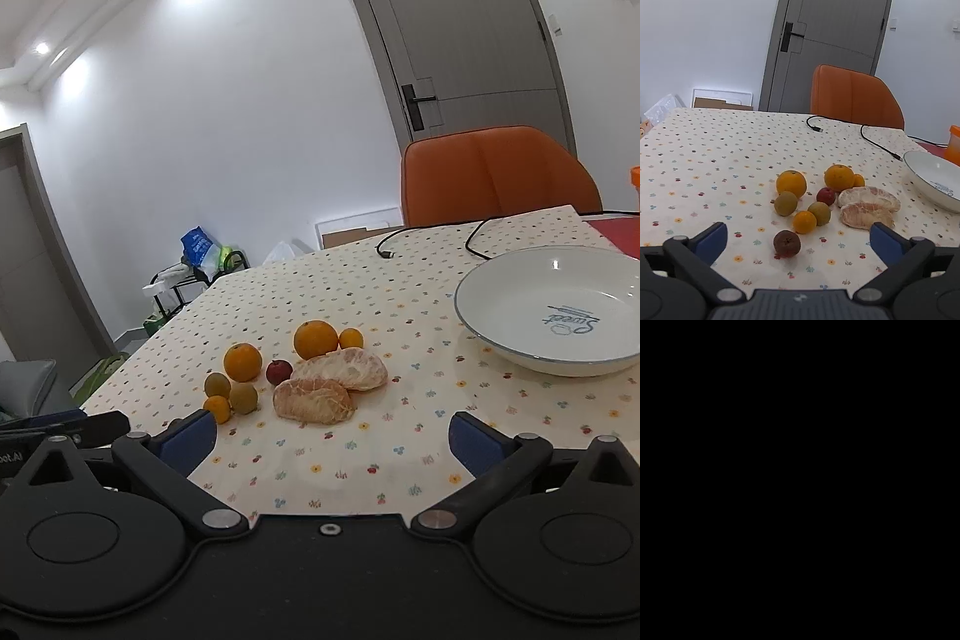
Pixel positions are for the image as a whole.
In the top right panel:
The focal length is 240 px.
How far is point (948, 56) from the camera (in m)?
1.082
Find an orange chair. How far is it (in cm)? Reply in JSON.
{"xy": [854, 98], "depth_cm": 88.4}
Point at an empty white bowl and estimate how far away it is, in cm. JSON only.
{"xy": [947, 182], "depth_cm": 45.4}
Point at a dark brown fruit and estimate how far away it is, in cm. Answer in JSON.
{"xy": [786, 243], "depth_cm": 21.4}
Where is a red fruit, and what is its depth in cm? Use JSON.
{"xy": [826, 195], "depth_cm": 30.7}
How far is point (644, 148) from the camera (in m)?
0.338
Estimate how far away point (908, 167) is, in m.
0.392
